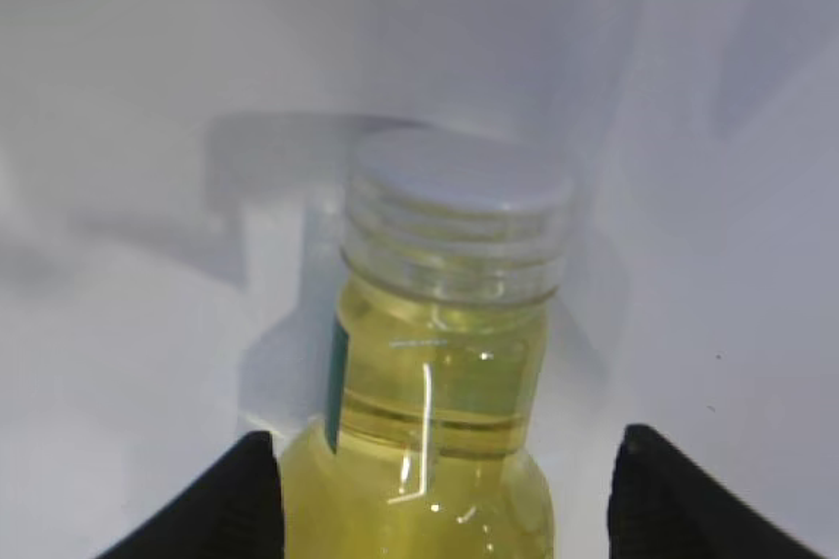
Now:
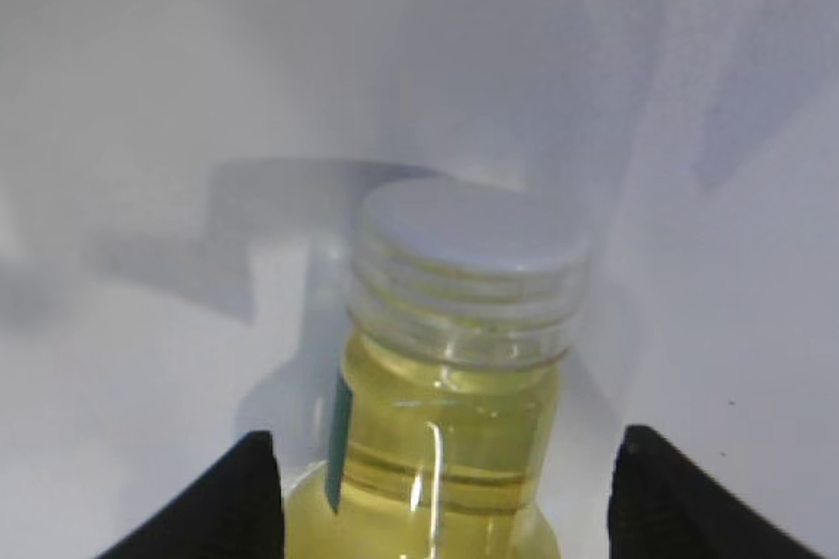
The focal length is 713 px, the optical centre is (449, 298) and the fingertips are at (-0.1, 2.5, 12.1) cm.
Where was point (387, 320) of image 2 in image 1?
[380, 262]
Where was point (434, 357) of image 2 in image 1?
[425, 296]
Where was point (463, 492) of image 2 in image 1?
[456, 434]
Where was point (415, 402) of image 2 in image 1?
[408, 342]
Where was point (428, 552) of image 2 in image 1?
[424, 486]
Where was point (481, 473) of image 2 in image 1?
[472, 417]
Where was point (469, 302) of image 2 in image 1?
[457, 240]
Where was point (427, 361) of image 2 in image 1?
[419, 301]
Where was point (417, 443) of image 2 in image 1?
[410, 382]
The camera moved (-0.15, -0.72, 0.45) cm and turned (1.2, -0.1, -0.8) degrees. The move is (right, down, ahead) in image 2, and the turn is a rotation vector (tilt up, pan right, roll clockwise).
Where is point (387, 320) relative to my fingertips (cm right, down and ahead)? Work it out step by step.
Same point in image 1: (380, 262)
Lens distortion: small
With the camera's turn undone = (380, 262) rotated by (-1.2, 0.1, 0.8) degrees = (382, 276)
Disparity in y = 276 - 320 = -44 px
Pixels from centre = 276 - 298 = -22 px
Depth = (focal length * move down - pixels from centre * move ahead) / disparity = (713 * (-0.72) - (-22) * 0.45) / (-44) = (-513.36 - (-9.9)) / (-44) = -503.46 / (-44) = 11.4 cm
Right of the camera = (x - centre x) * depth / focal length = (387 - 449) * 11.4 / 713 = -1.0 cm
Down from the camera = (y - centre y) * depth / focal length = (320 - 298) * 11.4 / 713 = 0.4 cm
Offset = (right, down, depth) - fingertips = (-1.0, 0.4, 11.4) - (-0.1, 2.5, 12.1) = (-0.9, -2.1, -0.7) cm
Between the fingers? no
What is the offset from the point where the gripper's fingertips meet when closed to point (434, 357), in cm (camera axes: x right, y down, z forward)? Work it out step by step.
Same point in image 1: (425, 296)
Lens distortion: small
With the camera's turn undone = (425, 296) rotated by (-1.2, 0.1, 0.8) degrees = (426, 311)
Disparity in y = 311 - 357 = -46 px
Pixels from centre = 311 - 298 = 13 px
Depth = (focal length * move down - pixels from centre * move ahead) / disparity = (713 * (-0.72) - 13 * 0.45) / (-46) = (-513.36 - 5.85) / (-46) = -519.21 / (-46) = 11.3 cm
Right of the camera = (x - centre x) * depth / focal length = (434 - 449) * 11.3 / 713 = -0.2 cm
Down from the camera = (y - centre y) * depth / focal length = (357 - 298) * 11.3 / 713 = 0.9 cm
Offset = (right, down, depth) - fingertips = (-0.2, 0.9, 11.3) - (-0.1, 2.5, 12.1) = (-0.1, -1.6, -0.8) cm
Between the fingers? no
